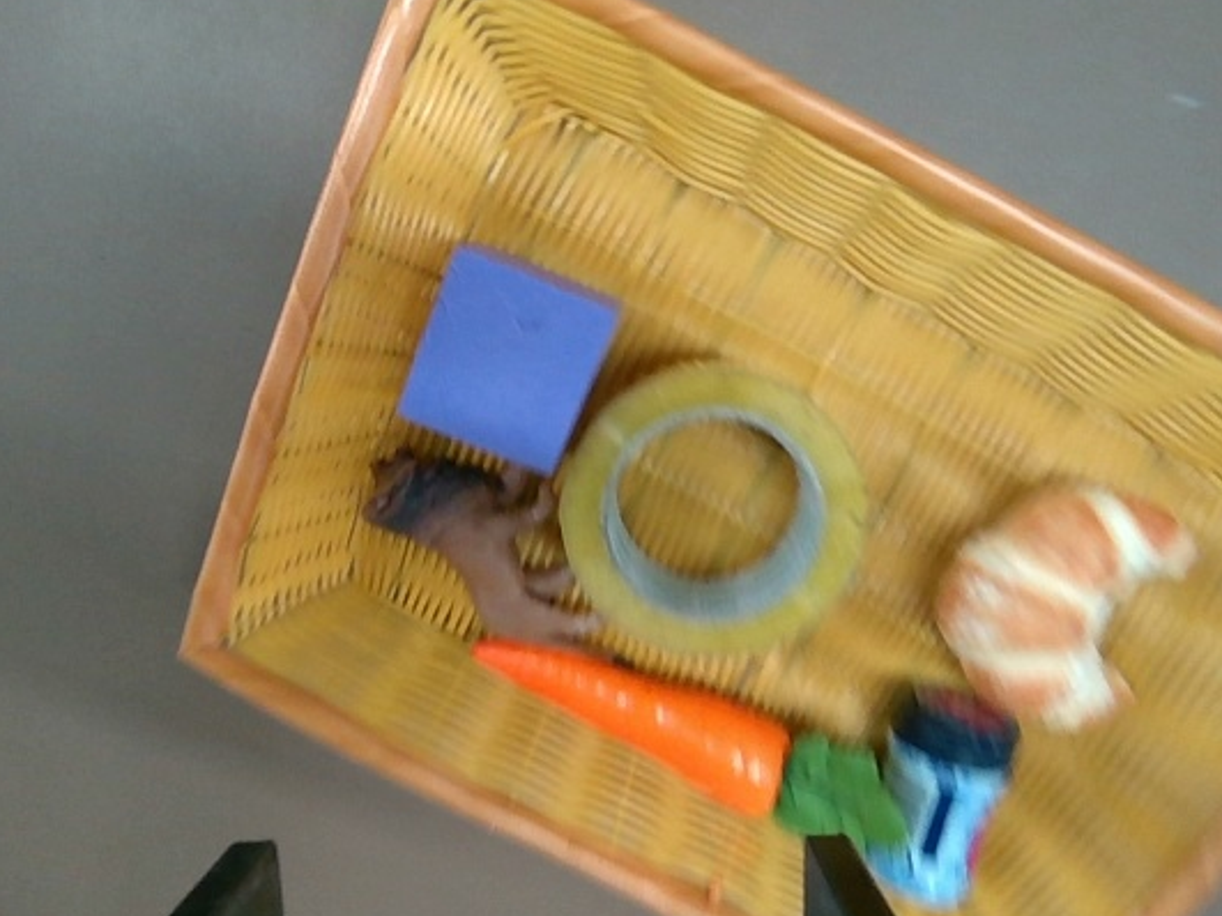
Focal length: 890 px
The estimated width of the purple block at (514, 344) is 58 mm.
